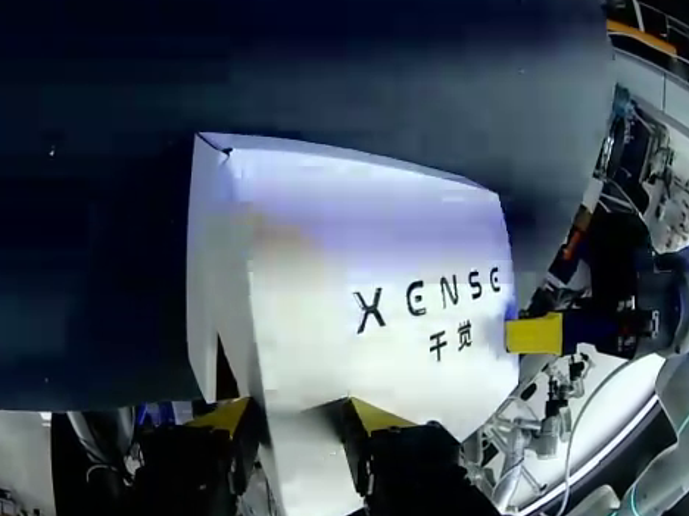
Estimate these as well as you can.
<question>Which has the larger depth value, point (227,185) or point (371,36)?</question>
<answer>Point (371,36).</answer>
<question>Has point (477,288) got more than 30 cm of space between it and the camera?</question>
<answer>No.</answer>
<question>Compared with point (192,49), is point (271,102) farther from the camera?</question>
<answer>Yes.</answer>
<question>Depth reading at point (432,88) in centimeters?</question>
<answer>17.8 cm.</answer>
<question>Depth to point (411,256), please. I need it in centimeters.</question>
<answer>14.0 cm.</answer>
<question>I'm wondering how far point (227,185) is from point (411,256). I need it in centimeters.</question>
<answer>8.5 cm.</answer>
